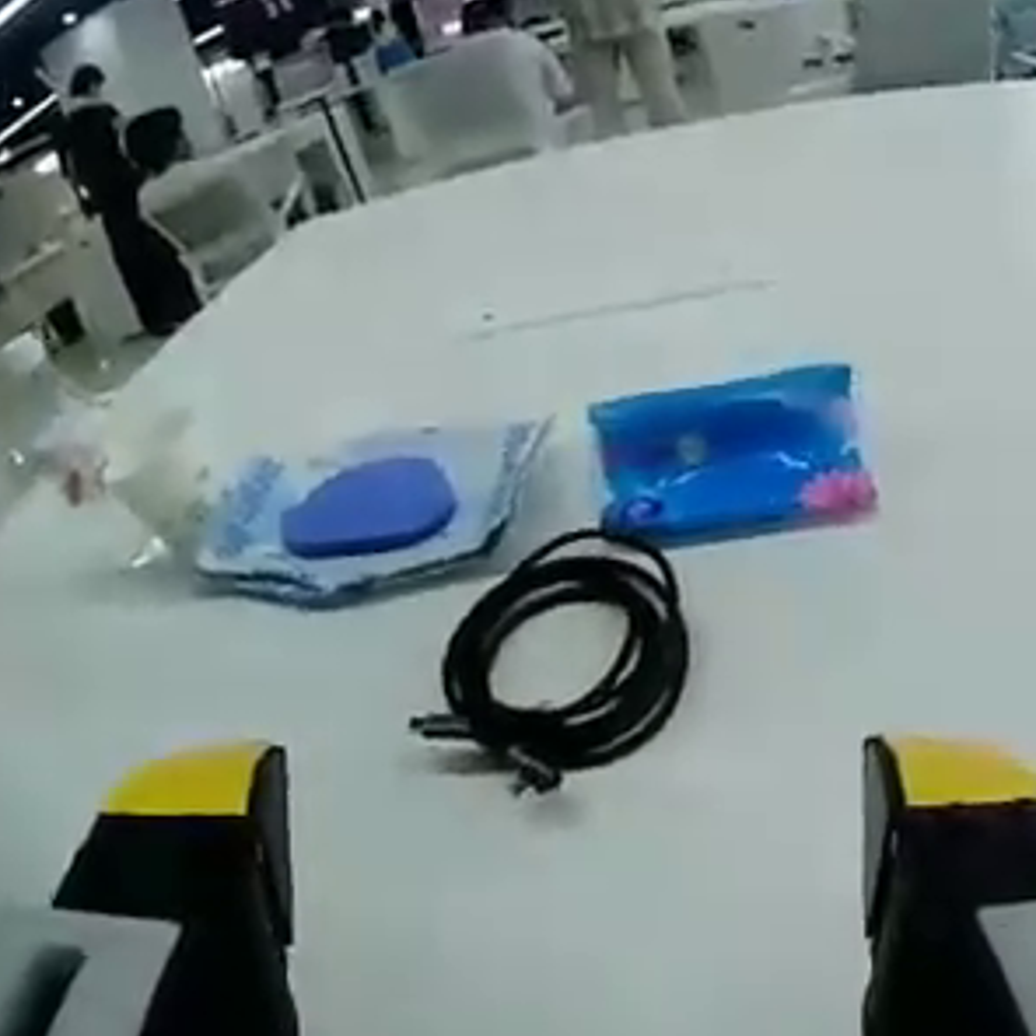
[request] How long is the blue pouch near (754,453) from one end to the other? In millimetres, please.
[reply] Approx. 121 mm
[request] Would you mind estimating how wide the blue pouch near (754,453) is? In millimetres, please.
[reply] Approx. 72 mm
